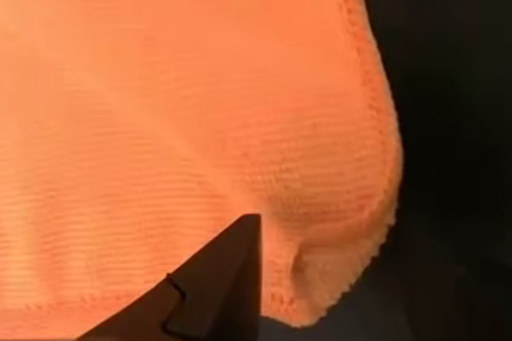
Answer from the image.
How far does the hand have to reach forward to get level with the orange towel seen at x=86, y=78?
31 mm.
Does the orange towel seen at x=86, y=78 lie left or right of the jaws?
Left.
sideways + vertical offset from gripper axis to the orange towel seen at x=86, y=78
61 mm left / 29 mm up.
